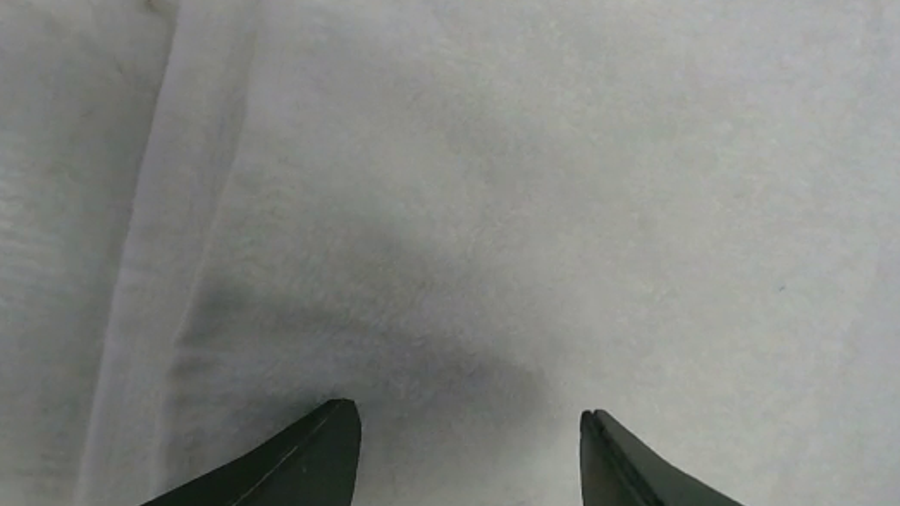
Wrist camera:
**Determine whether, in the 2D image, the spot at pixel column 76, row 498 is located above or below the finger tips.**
below

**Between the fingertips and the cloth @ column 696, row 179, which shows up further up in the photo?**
the cloth @ column 696, row 179

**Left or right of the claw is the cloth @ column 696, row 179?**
right

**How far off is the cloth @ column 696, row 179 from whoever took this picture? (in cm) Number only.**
18

